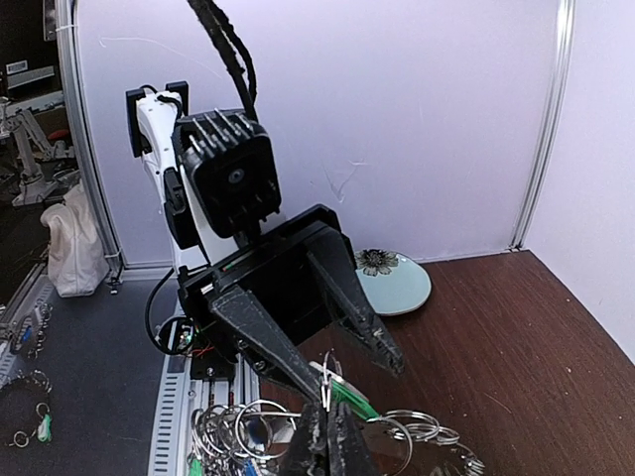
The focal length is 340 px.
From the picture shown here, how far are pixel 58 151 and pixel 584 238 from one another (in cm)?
155.5

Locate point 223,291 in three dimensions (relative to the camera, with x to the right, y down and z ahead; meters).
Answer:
(-0.049, 0.028, 0.162)

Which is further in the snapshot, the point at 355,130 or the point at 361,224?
the point at 361,224

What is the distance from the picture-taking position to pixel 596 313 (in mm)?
557

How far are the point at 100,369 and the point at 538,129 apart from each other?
1.04 metres

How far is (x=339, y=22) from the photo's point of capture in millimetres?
511

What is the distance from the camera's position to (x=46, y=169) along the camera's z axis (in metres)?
0.93

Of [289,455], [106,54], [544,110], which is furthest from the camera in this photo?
[544,110]

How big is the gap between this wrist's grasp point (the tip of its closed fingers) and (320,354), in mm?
447

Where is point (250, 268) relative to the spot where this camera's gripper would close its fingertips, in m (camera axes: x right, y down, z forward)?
(-0.039, -0.038, 0.079)

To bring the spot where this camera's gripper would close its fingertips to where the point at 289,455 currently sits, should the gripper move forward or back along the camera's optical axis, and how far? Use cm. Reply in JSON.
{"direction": "back", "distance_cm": 2.8}

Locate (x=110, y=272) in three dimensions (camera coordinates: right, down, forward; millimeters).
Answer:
(-470, 82, 647)

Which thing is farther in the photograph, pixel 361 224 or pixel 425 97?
pixel 361 224

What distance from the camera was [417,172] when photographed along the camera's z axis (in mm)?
692

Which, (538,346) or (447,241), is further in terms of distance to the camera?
(447,241)

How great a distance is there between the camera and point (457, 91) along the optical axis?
610mm

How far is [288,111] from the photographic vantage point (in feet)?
1.93

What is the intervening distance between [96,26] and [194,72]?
21.7 cm

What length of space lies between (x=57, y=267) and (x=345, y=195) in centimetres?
63.4

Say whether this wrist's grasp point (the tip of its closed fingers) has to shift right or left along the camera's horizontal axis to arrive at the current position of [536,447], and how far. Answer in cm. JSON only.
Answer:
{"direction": "right", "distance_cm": 30.6}

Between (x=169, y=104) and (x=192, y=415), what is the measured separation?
414mm

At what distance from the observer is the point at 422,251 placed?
2.635ft

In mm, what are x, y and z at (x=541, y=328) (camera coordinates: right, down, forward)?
(429, 182, 546)

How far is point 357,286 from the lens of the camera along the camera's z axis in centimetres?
15.9

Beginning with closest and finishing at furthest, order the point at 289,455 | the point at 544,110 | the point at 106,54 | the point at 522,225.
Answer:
1. the point at 289,455
2. the point at 106,54
3. the point at 544,110
4. the point at 522,225

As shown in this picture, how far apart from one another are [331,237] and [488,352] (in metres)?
0.48

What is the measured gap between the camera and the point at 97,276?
23.46 inches
